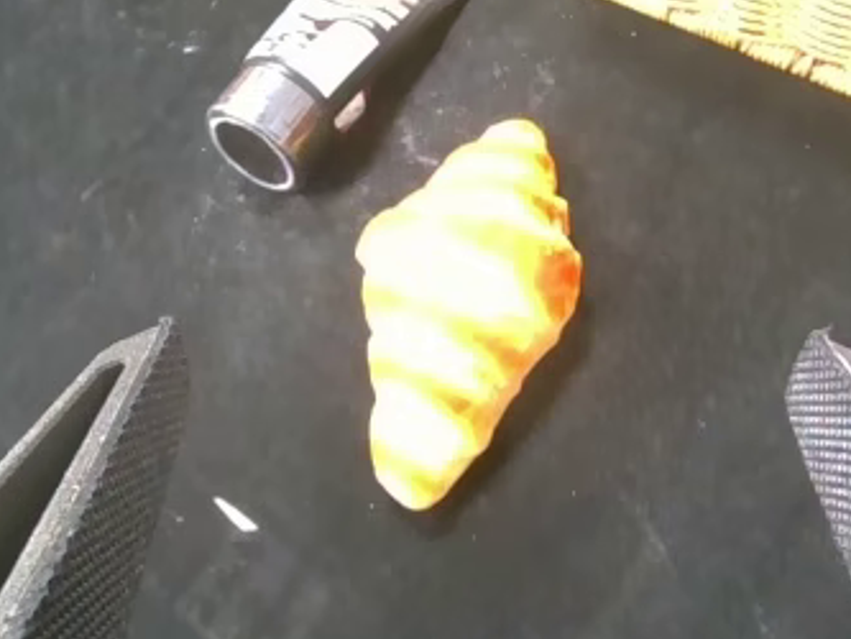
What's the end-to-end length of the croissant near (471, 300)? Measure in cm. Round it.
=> About 12 centimeters.
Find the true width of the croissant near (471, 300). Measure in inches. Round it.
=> About 3 inches.
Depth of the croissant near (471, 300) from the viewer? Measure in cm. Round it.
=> About 29 centimeters.
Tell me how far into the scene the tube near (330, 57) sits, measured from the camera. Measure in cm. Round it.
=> About 34 centimeters.
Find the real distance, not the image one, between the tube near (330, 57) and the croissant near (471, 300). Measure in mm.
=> About 133 millimeters.
